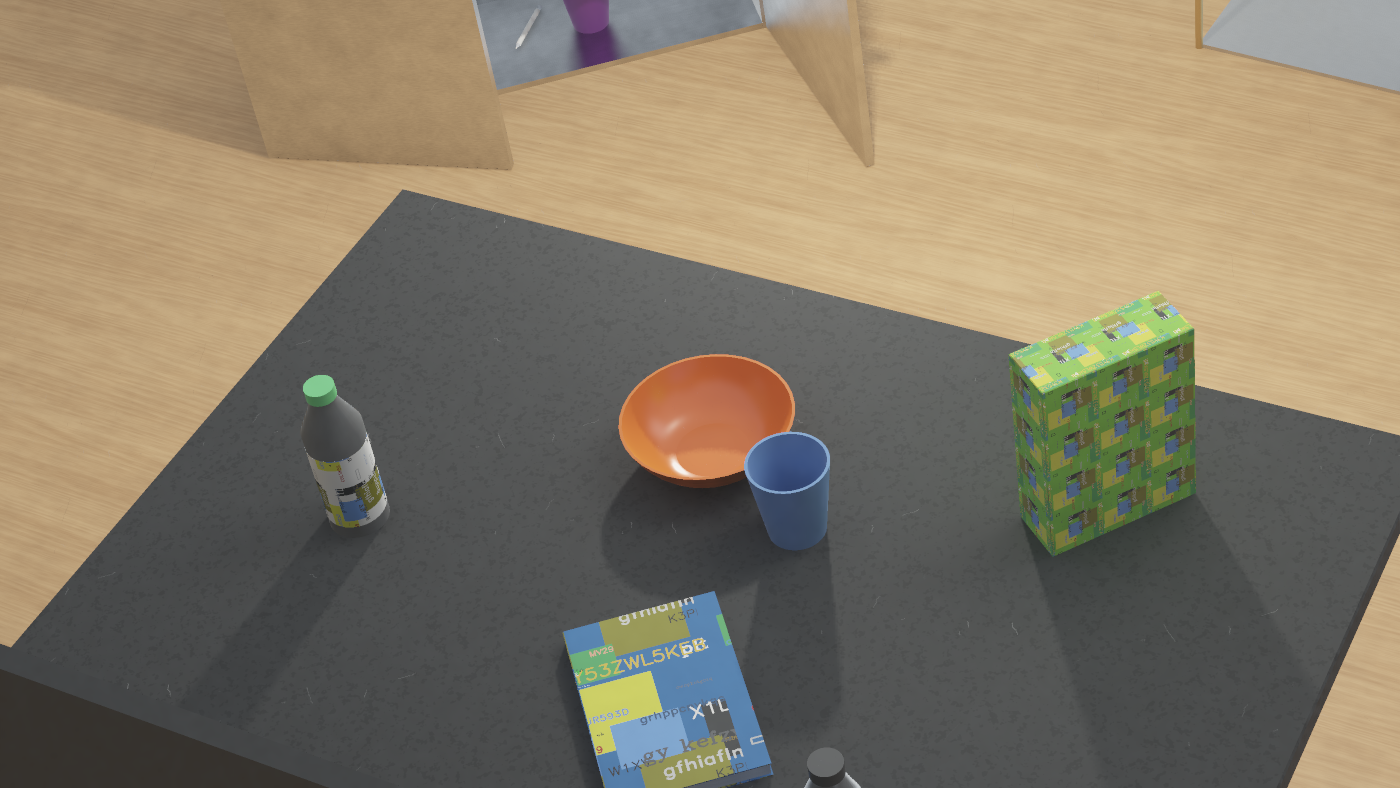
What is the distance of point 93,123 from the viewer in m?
4.488

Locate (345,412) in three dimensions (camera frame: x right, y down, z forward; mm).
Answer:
(-337, 18, 2572)

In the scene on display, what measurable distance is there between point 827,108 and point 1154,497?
180.7cm

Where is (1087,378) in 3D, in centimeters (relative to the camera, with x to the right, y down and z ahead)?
(34.1, -1.4, 238.4)

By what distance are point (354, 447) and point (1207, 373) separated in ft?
5.044

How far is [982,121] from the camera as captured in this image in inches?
164.66

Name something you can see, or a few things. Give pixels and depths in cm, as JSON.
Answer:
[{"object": "cup", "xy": [791, 487], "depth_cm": 258.8}, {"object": "bottle", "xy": [342, 461], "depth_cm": 258.4}]

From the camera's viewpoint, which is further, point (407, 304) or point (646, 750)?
point (407, 304)

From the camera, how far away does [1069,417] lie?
240.5 cm

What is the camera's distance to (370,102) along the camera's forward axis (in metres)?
4.217

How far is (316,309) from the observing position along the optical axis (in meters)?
2.911

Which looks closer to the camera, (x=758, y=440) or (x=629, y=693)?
(x=629, y=693)

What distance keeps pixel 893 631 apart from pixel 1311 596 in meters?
0.378

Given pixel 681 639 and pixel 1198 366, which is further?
pixel 1198 366

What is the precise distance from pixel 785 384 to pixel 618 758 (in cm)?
45.1

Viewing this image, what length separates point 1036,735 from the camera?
2371mm

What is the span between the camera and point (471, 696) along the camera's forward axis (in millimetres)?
2489

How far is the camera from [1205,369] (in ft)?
12.238
